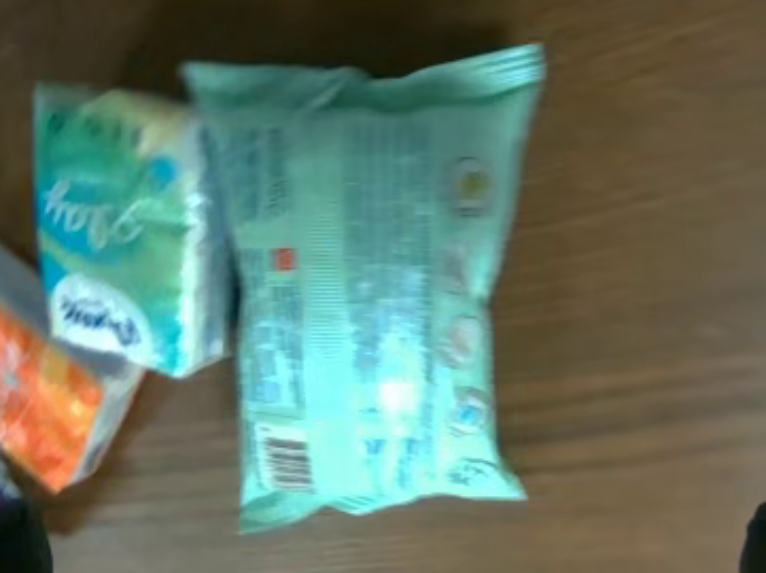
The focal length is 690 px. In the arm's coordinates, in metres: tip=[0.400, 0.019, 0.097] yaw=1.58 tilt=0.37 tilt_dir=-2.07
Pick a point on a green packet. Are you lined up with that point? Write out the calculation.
Green packet: at (366, 164)
Spot straight below the gripper: (488, 361)
Error right in the picture ≈ -0.028 m
Error up in the picture ≈ 0.045 m
Picture right, in the arm's axes = (cos(yaw), sin(yaw)) = (cos(1.58), sin(1.58)) = (-0.009, 1.000)
Picture up, in the arm's axes = (-sin(yaw), cos(yaw)) = (-1.000, -0.009)
Move = error right × picture right + error up × picture up = -0.028 × (-0.009, 1.000) + 0.045 × (-1.000, -0.009) = (-0.045, -0.028) m
Goal = tip + move = (0.400, 0.019) + (-0.045, -0.028) = (0.355, -0.009) m
Distance to move = √((-0.045)² + (-0.028)²) = 0.053 m
Lined up (within 0.02 m)? 0.053 ≥ 0.02, so no
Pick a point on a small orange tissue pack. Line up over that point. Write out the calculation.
Small orange tissue pack: at (41, 389)
Spot straight below the gripper: (488, 361)
Error right in the picture ≈ -0.138 m
Error up in the picture ≈ -0.027 m
Picture right, in the arm's axes = (cos(yaw), sin(yaw)) = (cos(1.58), sin(1.58)) = (-0.009, 1.000)
Picture up, in the arm's axes = (-sin(yaw), cos(yaw)) = (-1.000, -0.009)
Move = error right × picture right + error up × picture up = -0.138 × (-0.009, 1.000) + (-0.027) × (-1.000, -0.009) = (0.028, -0.138) m
Goal = tip + move = (0.400, 0.019) + (0.028, -0.138) = (0.428, -0.119) m
Distance to move = √(0.028² + (-0.138)²) = 0.141 m
Already lined up (within 0.02 m)? 0.141 ≥ 0.02, so no
